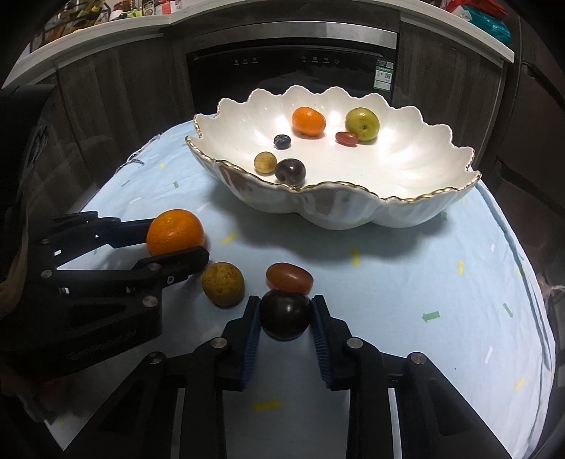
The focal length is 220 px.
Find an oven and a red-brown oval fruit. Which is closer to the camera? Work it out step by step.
Oven: at (293, 71), depth ≈ 43.4 cm
Red-brown oval fruit: at (290, 278), depth ≈ 12.6 cm
Compare the depths: 12.6 < 43.4
Closer to the camera: red-brown oval fruit
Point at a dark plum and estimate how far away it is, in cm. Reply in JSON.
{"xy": [285, 317], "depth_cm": 10.4}
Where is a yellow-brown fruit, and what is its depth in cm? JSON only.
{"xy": [223, 284], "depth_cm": 11.8}
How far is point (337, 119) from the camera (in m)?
0.277
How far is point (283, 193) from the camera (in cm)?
11.4
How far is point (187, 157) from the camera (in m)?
0.259
